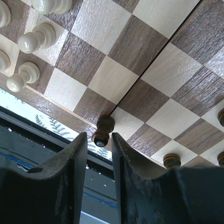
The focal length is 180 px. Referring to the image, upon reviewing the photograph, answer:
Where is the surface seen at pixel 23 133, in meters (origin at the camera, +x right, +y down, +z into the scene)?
(-0.117, 0.029, 0.234)

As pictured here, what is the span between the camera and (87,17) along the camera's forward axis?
0.382 feet

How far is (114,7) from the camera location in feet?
0.364

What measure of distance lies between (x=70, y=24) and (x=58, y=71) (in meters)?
0.037

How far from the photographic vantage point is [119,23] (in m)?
0.116

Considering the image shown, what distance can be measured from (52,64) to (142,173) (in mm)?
109

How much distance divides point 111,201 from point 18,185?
0.281m

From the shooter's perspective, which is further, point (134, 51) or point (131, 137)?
point (131, 137)

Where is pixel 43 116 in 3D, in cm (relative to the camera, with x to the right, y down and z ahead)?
(-8.0, 0.5, 20.8)

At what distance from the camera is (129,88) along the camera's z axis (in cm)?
14.2

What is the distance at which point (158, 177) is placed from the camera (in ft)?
0.136

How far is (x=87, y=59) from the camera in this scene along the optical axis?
13.3 cm

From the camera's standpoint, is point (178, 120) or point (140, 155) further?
point (178, 120)

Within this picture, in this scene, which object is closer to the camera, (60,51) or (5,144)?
(60,51)

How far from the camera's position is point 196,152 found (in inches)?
6.58

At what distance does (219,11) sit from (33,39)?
10.7 cm

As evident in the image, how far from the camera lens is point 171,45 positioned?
11.8cm
